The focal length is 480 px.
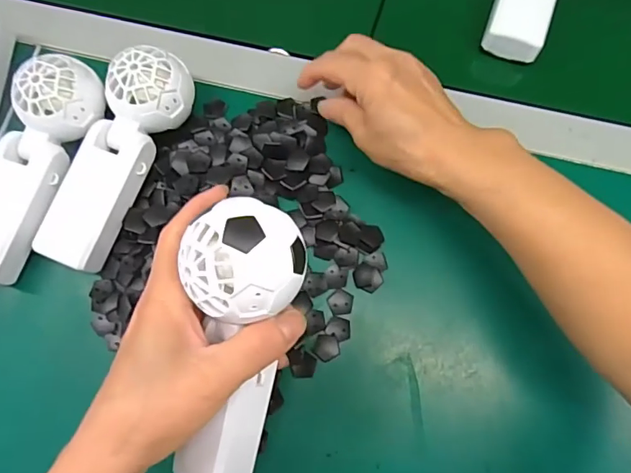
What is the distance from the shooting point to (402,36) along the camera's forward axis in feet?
1.98

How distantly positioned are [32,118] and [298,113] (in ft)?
0.64

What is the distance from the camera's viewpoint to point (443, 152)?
0.942 ft

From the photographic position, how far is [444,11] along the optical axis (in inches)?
23.30

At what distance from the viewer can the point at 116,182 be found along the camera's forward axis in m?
0.34

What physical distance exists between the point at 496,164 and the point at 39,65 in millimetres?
317

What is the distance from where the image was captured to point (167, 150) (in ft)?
1.24

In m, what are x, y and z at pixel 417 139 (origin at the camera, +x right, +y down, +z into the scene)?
(0.063, -0.059, 0.292)

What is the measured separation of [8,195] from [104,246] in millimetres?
76

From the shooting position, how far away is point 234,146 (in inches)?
14.60

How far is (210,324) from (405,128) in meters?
0.17

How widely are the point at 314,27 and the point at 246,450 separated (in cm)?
53.3

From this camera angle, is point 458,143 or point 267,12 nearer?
point 458,143

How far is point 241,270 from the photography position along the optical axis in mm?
216

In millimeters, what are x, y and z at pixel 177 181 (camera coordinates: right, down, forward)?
(-103, -41, 357)

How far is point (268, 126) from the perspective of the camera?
0.38 m

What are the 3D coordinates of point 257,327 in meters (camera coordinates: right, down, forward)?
(-0.029, 0.045, 0.234)

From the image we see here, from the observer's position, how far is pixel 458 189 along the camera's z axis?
292mm

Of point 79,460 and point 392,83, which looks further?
point 392,83

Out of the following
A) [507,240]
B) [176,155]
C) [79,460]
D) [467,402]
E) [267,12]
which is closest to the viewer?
[79,460]

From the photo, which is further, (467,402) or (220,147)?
(220,147)

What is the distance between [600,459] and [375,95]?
11.04 inches

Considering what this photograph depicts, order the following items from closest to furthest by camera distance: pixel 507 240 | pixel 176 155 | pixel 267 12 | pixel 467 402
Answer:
pixel 507 240 → pixel 467 402 → pixel 176 155 → pixel 267 12
